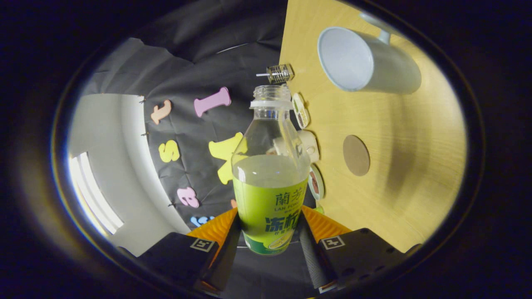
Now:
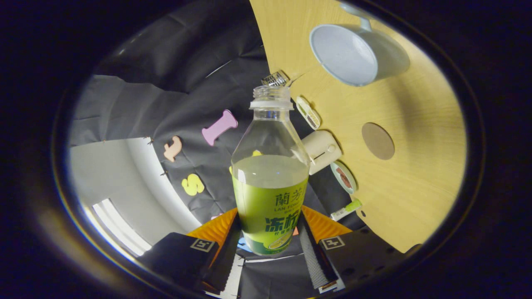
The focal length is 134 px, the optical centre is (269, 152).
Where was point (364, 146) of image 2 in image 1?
[341, 156]
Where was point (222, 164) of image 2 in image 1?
[204, 137]
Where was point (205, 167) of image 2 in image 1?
[186, 136]
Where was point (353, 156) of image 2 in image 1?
[329, 164]
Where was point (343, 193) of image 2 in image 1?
[310, 197]
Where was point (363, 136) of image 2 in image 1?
[343, 147]
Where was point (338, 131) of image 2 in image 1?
[321, 136]
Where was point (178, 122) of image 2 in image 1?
[175, 88]
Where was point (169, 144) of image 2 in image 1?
[159, 107]
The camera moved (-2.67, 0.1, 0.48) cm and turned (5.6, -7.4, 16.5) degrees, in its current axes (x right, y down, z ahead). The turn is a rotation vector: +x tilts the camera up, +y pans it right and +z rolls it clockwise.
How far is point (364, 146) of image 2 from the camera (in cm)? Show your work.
In image 1: (341, 156)
Lens distortion: too large to triangulate
Depth ≈ 36.1 cm
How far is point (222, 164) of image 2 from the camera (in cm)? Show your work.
In image 1: (204, 137)
Lens distortion: too large to triangulate
Depth ≈ 91.8 cm
